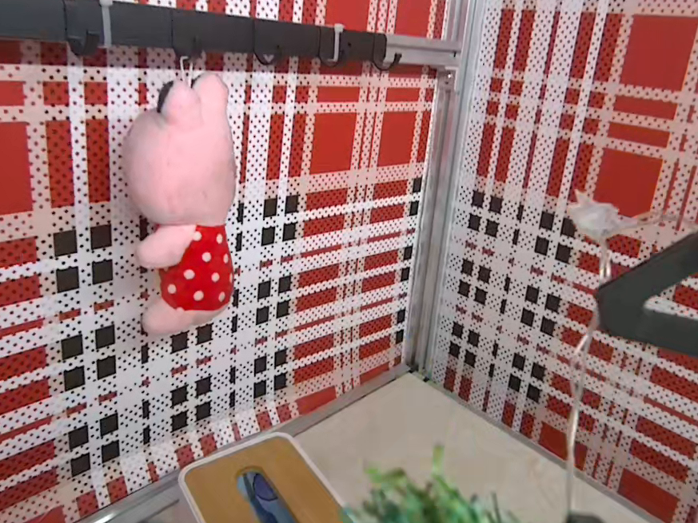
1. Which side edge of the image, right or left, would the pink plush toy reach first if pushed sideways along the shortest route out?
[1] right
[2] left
2
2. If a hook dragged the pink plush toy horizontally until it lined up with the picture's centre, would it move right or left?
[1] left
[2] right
2
